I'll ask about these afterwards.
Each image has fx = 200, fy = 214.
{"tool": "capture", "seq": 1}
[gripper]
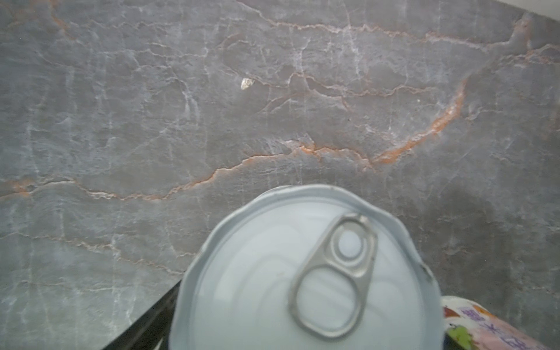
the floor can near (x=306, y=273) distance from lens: 0.05 meters.
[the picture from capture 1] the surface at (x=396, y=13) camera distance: 0.13 meters.
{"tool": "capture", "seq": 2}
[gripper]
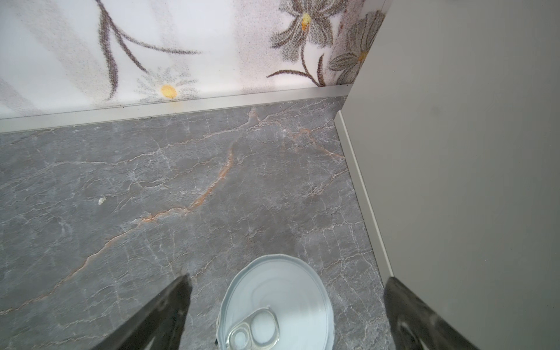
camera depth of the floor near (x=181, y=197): 0.21 meters.
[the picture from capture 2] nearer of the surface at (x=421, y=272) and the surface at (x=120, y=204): The surface at (x=421, y=272).
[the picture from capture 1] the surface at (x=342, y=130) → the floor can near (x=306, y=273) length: 0.09 meters.
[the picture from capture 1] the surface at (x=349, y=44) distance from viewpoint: 0.12 meters.
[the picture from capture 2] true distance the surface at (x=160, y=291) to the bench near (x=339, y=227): 0.18 meters.
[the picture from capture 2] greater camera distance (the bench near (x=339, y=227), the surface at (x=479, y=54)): The bench near (x=339, y=227).
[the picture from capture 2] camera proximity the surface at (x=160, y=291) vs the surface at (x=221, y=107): The surface at (x=160, y=291).
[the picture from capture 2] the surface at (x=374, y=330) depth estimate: 0.18 meters.
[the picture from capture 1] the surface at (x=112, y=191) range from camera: 0.11 meters.
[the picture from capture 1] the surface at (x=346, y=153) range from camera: 0.12 meters.
